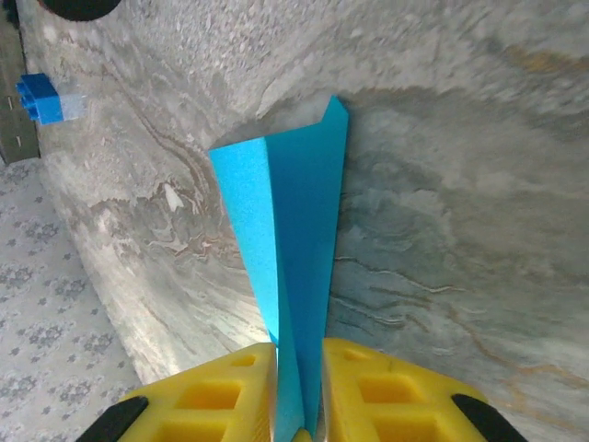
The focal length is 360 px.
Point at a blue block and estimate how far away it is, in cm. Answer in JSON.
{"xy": [40, 98], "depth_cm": 31.4}
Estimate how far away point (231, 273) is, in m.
0.201
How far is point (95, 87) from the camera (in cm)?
24.5
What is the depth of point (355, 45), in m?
0.093
